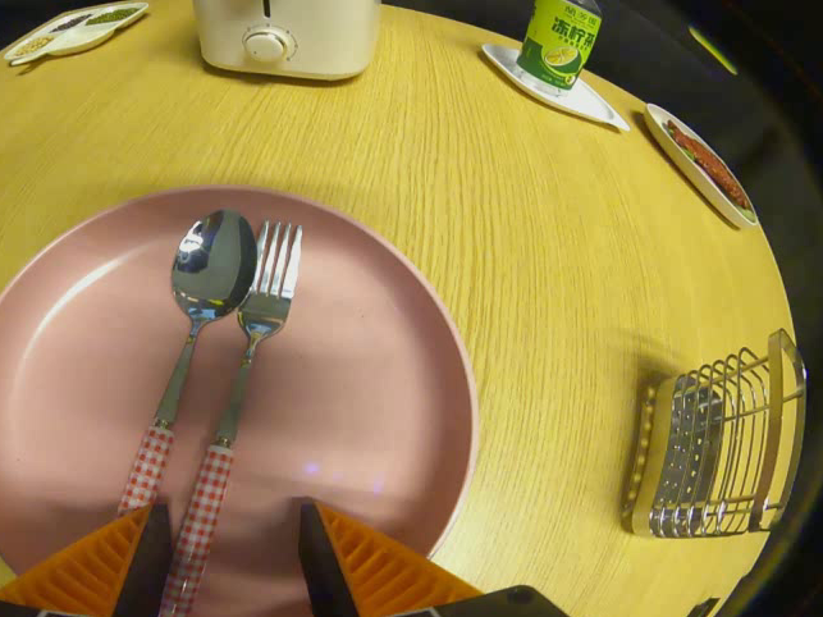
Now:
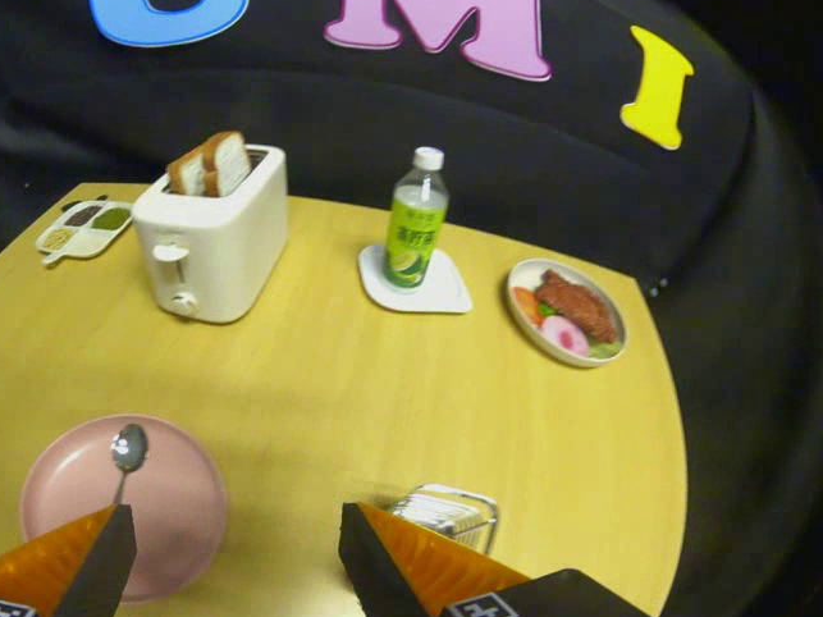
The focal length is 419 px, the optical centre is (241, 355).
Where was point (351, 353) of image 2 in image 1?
[531, 141]
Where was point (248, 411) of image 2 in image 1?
[428, 199]
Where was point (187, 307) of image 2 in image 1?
[274, 48]
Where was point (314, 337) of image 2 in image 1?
[472, 113]
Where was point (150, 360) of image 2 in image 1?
[213, 129]
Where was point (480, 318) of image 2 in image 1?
[636, 141]
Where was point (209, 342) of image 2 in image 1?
[308, 106]
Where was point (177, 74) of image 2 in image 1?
out of view
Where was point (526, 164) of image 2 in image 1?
[614, 20]
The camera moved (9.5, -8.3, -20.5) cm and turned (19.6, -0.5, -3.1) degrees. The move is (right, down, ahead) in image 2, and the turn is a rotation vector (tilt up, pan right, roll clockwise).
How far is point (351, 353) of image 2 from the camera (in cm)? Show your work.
Match in image 1: (531, 141)
Lens distortion: too large to triangulate
Depth by eye ≈ 45.6 cm
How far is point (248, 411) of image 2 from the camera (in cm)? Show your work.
Match in image 1: (428, 199)
Lens distortion: too large to triangulate
Depth by eye ≈ 41.3 cm
